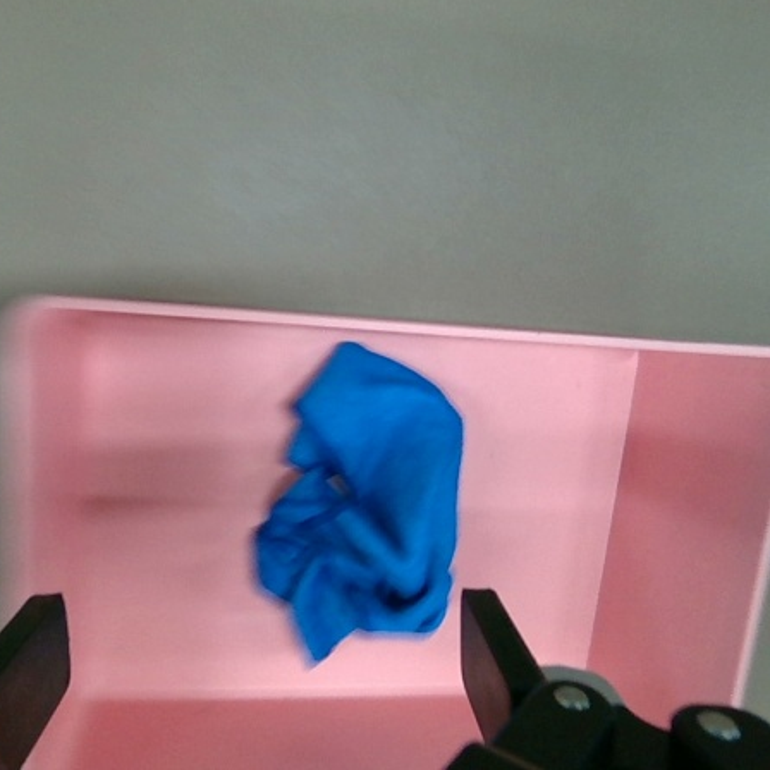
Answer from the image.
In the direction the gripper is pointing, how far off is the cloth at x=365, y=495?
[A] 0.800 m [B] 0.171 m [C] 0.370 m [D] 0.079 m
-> B
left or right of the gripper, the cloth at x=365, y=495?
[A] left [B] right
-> B
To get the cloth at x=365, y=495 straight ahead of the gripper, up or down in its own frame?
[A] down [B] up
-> A
